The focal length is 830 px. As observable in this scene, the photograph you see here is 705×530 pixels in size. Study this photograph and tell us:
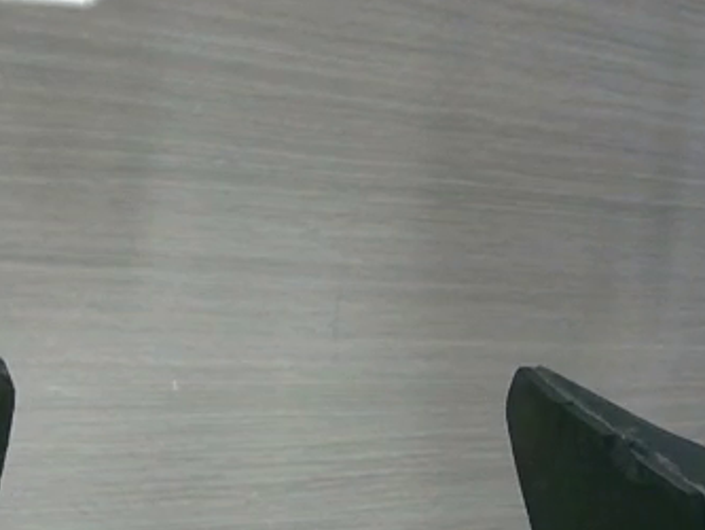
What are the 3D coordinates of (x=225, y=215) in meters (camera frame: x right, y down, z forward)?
(-0.058, -0.023, 0.377)

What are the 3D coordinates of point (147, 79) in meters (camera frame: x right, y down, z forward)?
(-0.089, -0.080, 0.354)

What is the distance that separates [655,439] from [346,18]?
1.049 feet

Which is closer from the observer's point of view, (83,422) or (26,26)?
(26,26)

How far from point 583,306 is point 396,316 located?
11.9cm

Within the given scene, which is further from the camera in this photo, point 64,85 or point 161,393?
point 161,393

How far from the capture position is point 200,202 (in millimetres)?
371

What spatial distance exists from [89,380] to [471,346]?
0.198 meters

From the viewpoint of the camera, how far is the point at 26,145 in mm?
335

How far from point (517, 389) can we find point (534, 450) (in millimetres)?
14

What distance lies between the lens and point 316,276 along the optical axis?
1.316ft

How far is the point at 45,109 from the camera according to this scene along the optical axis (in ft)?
1.105

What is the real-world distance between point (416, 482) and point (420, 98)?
198 mm

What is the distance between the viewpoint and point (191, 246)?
0.372m

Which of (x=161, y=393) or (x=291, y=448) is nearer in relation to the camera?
(x=161, y=393)

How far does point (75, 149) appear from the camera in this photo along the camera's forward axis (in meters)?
0.344

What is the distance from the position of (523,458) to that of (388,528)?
312 millimetres

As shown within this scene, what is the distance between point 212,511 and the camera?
0.391 meters

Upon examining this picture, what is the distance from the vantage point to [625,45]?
46.8 centimetres

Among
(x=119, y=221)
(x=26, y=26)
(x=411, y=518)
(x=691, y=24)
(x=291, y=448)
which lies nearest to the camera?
(x=26, y=26)

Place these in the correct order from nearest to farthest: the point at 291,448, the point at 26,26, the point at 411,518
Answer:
the point at 26,26 < the point at 291,448 < the point at 411,518

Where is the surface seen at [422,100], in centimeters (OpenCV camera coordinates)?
(3.4, -8.1, 41.6)

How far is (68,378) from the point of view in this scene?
354 mm
